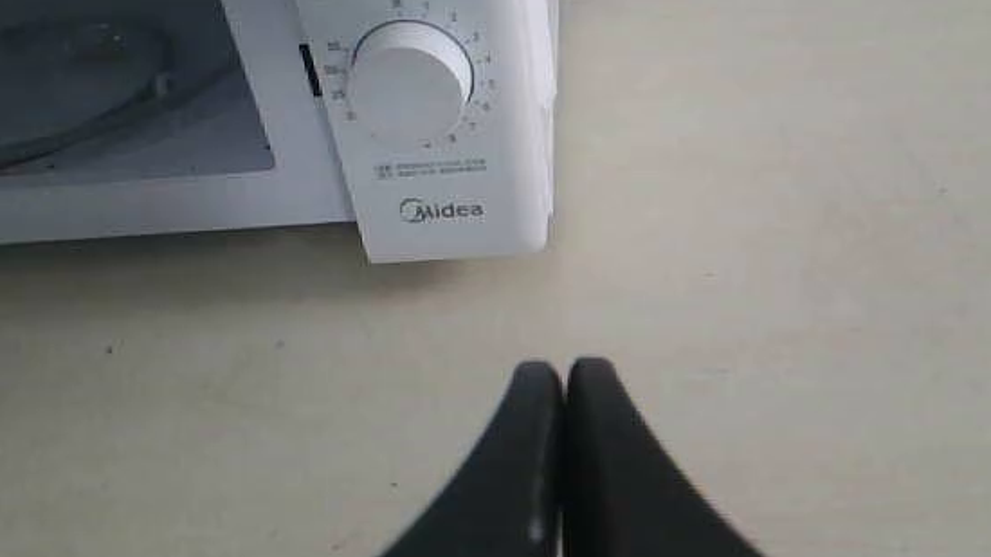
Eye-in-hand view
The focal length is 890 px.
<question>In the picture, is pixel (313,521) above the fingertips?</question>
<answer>no</answer>
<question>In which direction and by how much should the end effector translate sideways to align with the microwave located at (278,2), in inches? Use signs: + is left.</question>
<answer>4.2</answer>
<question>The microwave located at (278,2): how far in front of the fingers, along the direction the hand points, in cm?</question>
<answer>23.9</answer>
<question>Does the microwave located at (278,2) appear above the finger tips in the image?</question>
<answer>yes</answer>
